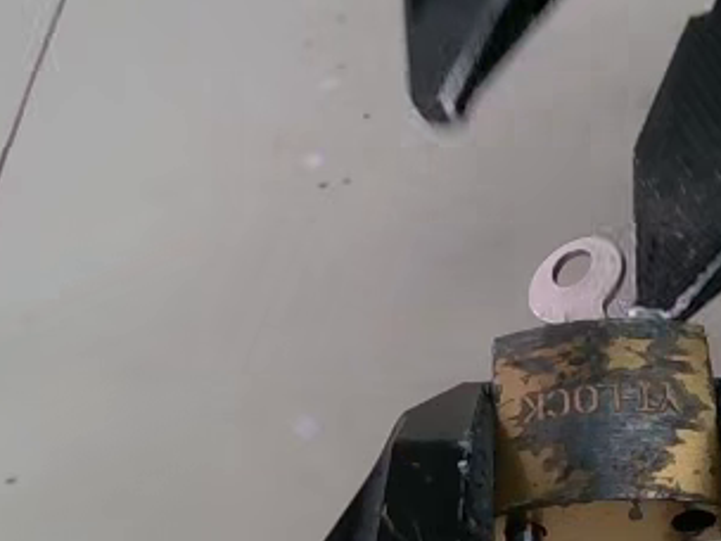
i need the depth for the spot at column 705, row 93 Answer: 12.8 cm.
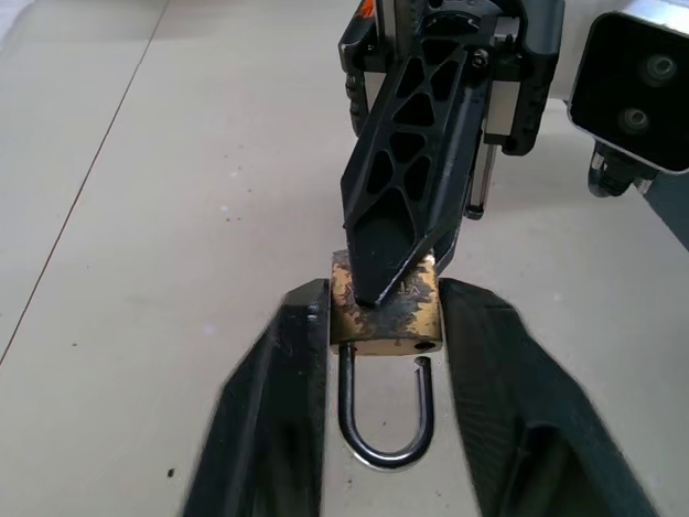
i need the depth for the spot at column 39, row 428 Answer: 18.6 cm.
